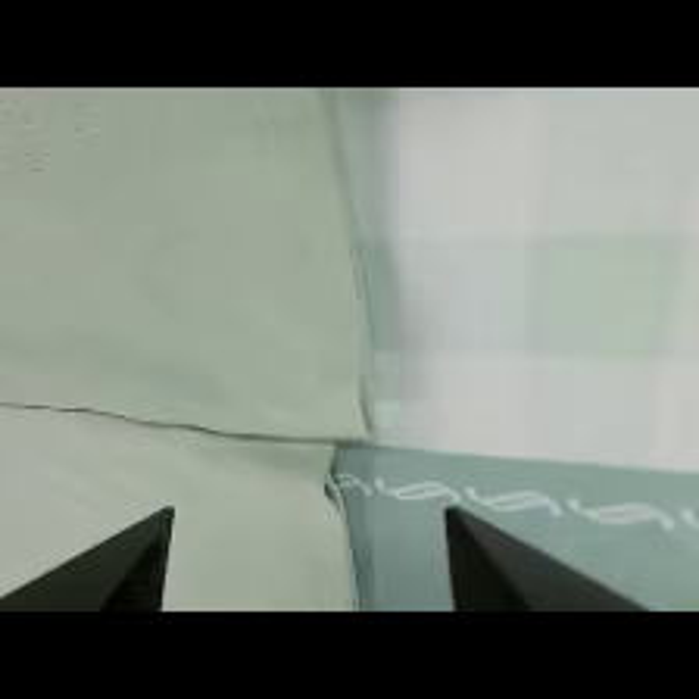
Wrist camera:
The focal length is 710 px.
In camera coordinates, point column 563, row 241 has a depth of 211 mm.
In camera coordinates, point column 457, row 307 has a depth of 236 mm.
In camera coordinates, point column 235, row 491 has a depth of 322 mm.
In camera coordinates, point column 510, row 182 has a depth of 208 mm.
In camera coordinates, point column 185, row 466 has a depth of 327 mm.
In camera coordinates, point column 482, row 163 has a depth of 207 mm.
